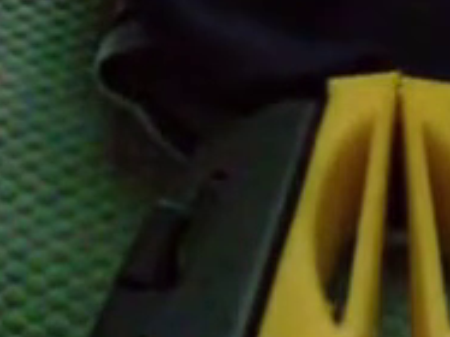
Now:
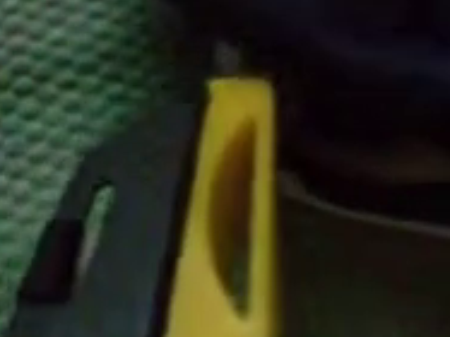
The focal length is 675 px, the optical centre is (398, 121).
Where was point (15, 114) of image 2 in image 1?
out of view
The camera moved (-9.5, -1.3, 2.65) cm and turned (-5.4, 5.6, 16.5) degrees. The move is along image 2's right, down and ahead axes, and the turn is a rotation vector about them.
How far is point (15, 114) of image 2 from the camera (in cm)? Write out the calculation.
Match in image 1: out of view, so can't triangulate
Depth ≈ 24.7 cm
